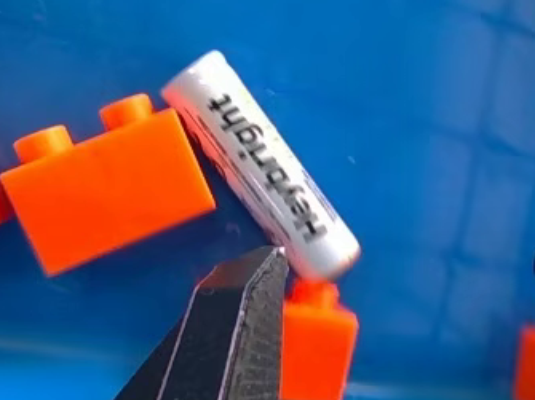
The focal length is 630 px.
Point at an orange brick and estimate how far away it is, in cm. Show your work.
Location: (104, 190)
Opposite edges: (18, 215), (189, 145)
Apparent span = √((189 - 18)² + (215 - 145)²) = 185 px
Actual span ≈ 3.2 cm
Depth = focal length · actual span / apparent span = 630 · 3.2 / 185 = 10.9 cm
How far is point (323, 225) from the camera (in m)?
0.128
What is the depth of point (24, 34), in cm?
12.0
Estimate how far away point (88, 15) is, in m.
0.123
